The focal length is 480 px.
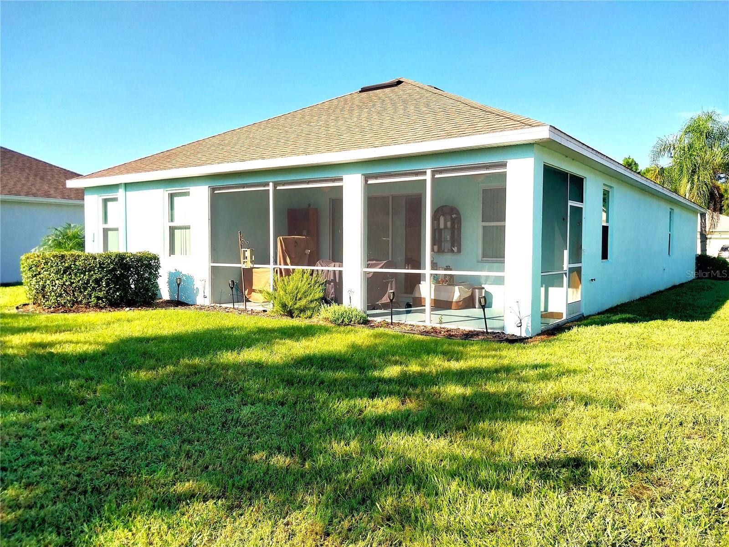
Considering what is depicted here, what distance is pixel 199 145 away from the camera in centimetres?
1147

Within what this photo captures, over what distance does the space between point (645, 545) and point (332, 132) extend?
8350mm

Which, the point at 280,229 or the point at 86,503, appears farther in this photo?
the point at 280,229

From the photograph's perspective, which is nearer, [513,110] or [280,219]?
[513,110]

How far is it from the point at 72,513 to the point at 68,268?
7411 mm

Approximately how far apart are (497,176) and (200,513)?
8.34 meters

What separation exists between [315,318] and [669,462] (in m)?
5.75

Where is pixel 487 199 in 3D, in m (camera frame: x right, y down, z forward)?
(2.49, -1.49, 9.71)

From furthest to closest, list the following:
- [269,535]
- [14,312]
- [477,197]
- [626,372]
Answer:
[477,197]
[14,312]
[626,372]
[269,535]

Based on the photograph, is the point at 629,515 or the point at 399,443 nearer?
the point at 629,515

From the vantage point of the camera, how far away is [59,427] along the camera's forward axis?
3.39 m

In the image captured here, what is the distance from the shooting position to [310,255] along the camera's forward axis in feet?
38.7

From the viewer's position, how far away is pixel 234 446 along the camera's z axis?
317 cm

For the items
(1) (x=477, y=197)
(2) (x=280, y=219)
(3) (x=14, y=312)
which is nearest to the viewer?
(3) (x=14, y=312)

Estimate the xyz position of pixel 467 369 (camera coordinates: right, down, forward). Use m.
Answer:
(1.07, 1.00, 4.99)

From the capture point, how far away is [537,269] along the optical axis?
6.82m

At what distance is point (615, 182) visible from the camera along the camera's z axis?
10266mm

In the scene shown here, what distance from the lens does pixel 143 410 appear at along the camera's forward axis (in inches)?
147

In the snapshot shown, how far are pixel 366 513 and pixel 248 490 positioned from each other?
0.68 meters

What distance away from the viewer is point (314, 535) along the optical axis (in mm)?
2270

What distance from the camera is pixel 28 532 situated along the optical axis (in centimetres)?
225

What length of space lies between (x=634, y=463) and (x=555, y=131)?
182 inches

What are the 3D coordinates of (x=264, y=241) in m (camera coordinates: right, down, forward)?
(-2.40, -0.76, 11.49)
